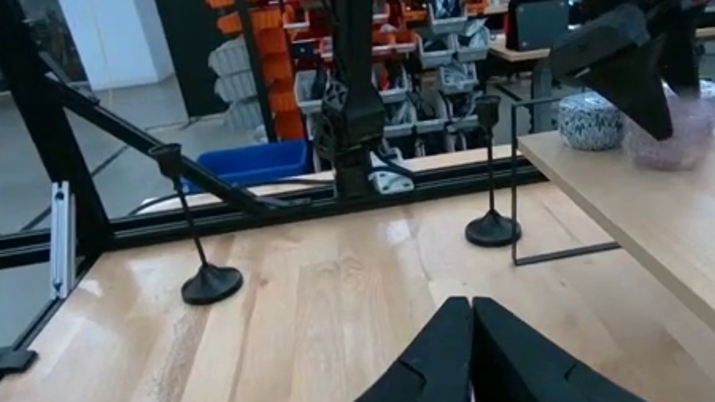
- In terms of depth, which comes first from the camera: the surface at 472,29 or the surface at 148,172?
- Of the surface at 472,29 and the surface at 148,172, nearest the camera position is the surface at 472,29.
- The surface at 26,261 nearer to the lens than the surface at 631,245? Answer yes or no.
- No
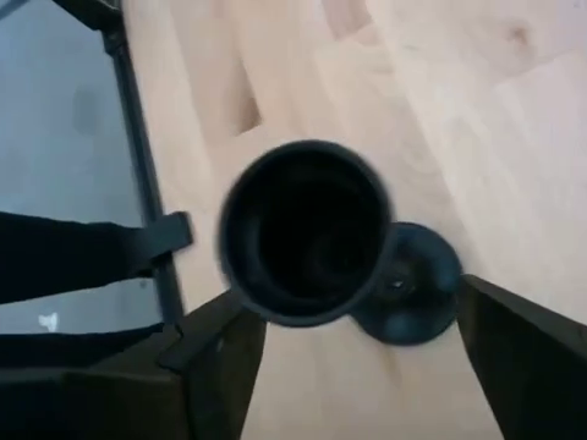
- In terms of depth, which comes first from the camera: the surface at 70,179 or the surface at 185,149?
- Of the surface at 70,179 and the surface at 185,149, nearest the camera position is the surface at 185,149.
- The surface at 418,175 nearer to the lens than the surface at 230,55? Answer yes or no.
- Yes
